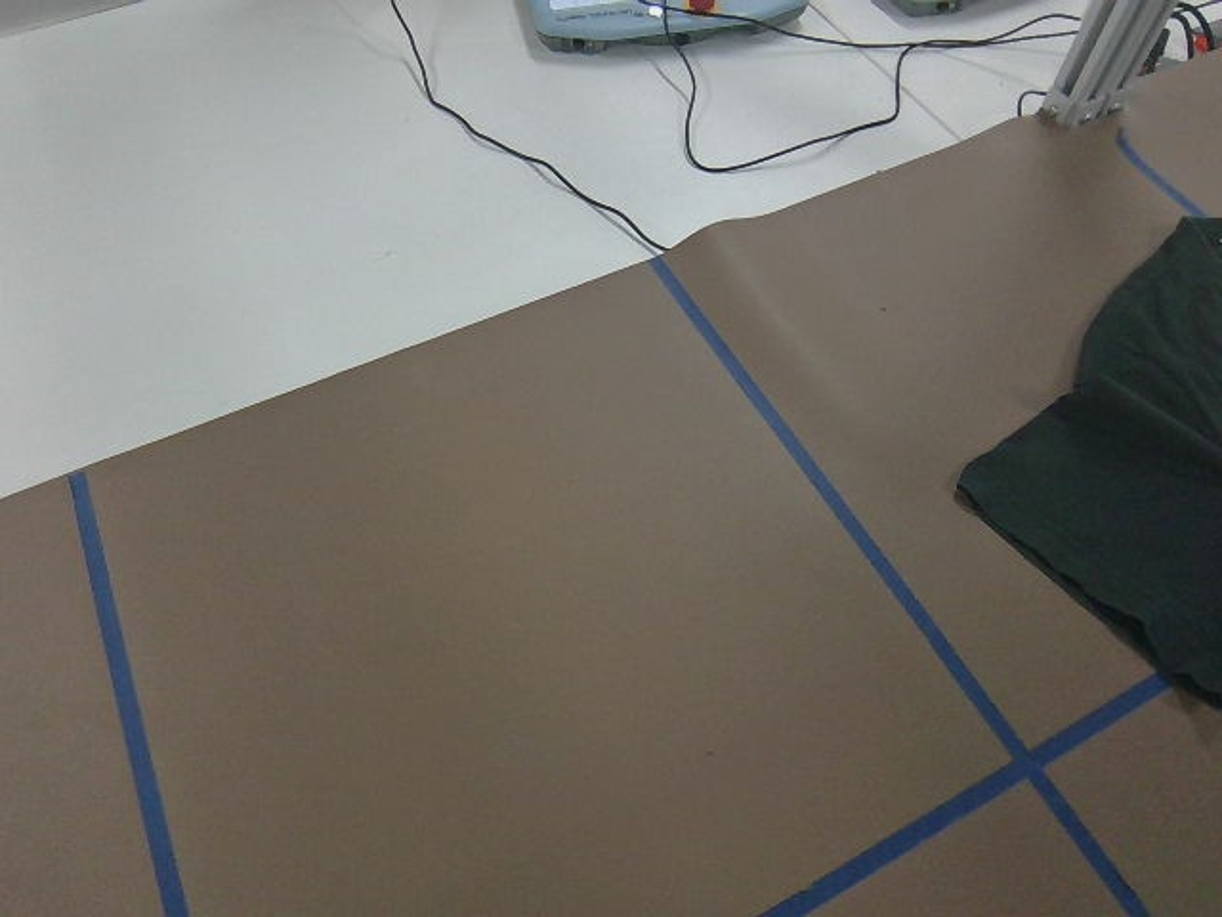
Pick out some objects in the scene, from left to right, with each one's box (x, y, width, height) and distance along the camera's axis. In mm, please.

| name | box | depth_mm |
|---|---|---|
| dark green cloth | [959, 220, 263, 483] | 541 |
| aluminum profile post | [1041, 0, 135, 126] | 663 |

